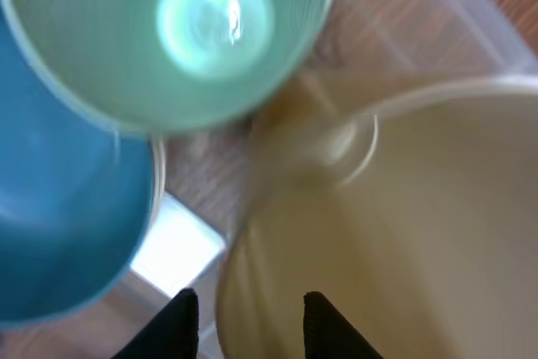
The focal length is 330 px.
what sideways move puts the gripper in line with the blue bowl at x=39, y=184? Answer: My estimate is 136 millimetres left.
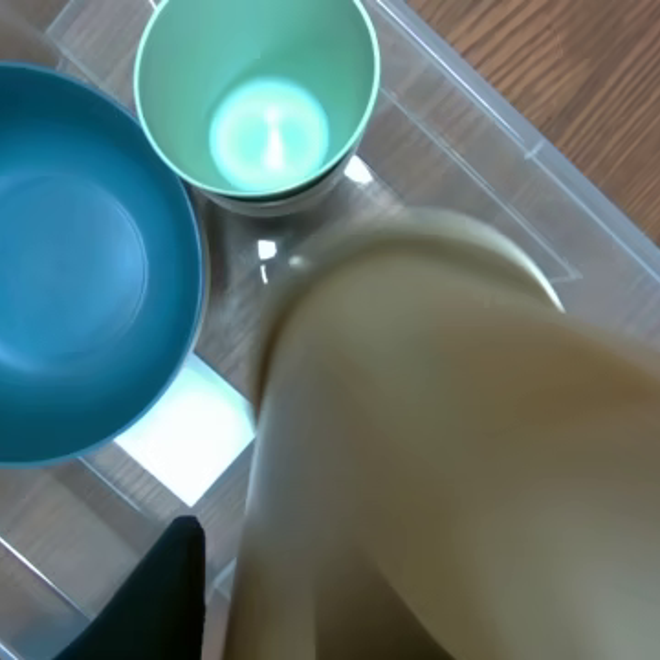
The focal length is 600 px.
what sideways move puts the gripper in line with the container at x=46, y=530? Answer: My estimate is 133 millimetres left.
